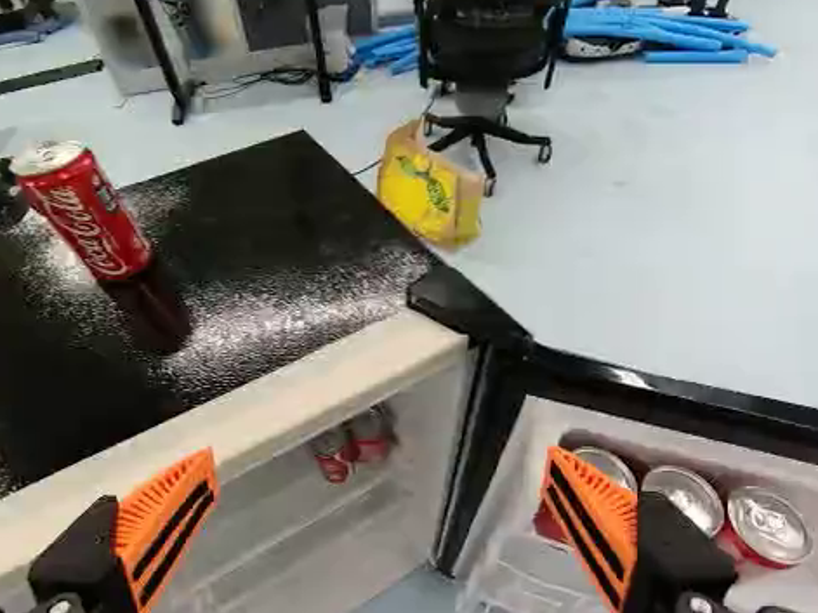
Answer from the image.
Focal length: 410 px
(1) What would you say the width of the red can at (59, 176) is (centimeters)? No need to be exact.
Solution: 5 centimeters
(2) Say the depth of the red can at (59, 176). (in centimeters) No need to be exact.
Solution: 29 centimeters
